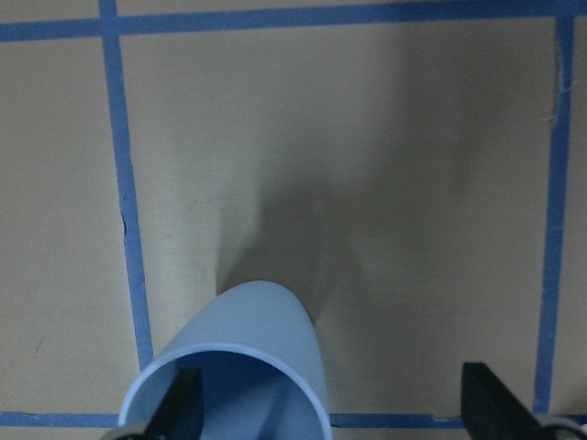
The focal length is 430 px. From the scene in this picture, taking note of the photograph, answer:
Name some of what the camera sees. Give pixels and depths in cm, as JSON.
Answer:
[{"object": "cup", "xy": [252, 352], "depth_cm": 14.3}]

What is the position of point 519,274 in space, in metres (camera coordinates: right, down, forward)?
(0.116, 0.027, 0.220)

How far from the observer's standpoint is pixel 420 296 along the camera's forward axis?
0.227m

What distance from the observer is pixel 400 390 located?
9.45 inches

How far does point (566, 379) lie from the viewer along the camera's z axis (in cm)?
23.2

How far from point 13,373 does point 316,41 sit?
0.846 feet

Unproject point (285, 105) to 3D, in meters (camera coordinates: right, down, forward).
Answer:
(-0.005, -0.057, 0.209)

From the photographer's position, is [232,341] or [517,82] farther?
[517,82]

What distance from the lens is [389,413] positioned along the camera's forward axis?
0.243 m

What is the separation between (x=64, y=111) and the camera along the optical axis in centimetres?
21.7

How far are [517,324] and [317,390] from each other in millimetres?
136

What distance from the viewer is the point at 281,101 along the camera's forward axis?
20.9 centimetres

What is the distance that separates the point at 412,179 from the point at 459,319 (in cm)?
8.1

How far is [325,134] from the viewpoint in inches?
8.30

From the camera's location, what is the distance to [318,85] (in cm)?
20.6

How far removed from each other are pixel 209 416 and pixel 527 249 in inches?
6.89

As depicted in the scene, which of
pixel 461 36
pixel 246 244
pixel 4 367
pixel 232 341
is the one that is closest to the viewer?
pixel 232 341
